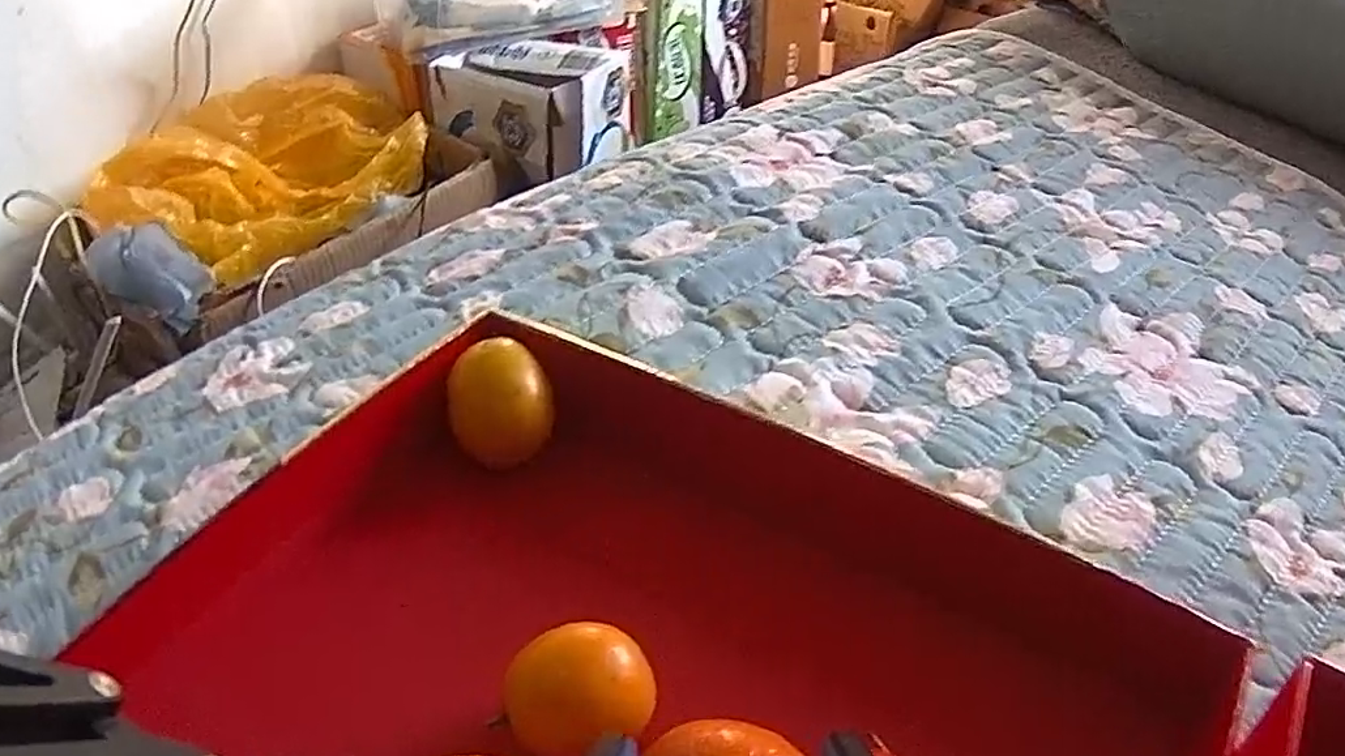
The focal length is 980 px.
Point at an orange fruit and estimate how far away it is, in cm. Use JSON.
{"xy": [579, 684], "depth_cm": 20.4}
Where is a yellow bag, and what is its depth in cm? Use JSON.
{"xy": [252, 178], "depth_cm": 93.8}
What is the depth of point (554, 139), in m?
0.971
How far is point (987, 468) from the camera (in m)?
0.294
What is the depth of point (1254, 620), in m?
0.254
